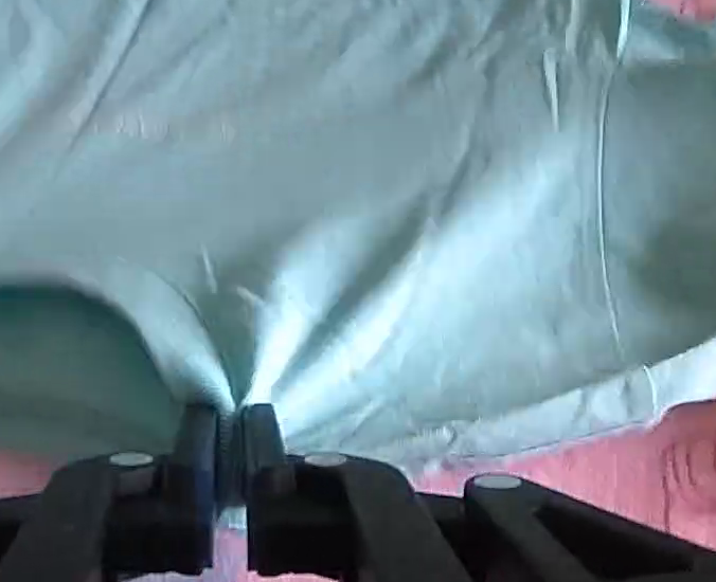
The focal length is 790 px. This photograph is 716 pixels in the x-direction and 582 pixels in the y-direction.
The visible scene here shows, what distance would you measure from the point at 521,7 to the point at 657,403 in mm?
168

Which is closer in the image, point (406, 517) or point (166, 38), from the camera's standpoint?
point (406, 517)

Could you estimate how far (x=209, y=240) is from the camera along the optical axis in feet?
0.743

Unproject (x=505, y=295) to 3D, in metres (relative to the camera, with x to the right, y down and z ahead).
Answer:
(0.040, 0.002, 0.209)

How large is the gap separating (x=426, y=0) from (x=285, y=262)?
0.466ft

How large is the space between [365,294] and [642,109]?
0.362 feet

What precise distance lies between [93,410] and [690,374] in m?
0.148

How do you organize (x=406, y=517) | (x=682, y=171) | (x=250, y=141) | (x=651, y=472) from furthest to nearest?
(x=250, y=141) > (x=682, y=171) > (x=651, y=472) > (x=406, y=517)

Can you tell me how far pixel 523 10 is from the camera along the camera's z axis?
0.921 feet

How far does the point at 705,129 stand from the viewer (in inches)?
8.79

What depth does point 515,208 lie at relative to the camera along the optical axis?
0.729 ft

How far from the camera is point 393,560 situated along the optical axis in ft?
0.241

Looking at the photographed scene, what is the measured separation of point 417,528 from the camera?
0.264 feet

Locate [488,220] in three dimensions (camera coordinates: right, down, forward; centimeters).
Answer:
(3.7, -1.9, 22.0)

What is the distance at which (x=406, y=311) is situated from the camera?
0.205m

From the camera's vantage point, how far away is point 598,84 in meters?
0.247

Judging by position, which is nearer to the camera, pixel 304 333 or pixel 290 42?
pixel 304 333

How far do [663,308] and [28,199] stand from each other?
0.204 m

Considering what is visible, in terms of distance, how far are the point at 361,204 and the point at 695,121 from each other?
109 millimetres

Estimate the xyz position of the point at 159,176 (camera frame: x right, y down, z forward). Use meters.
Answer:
(-0.065, -0.038, 0.250)

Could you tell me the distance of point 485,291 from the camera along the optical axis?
21.0cm

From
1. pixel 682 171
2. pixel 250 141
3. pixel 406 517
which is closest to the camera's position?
pixel 406 517
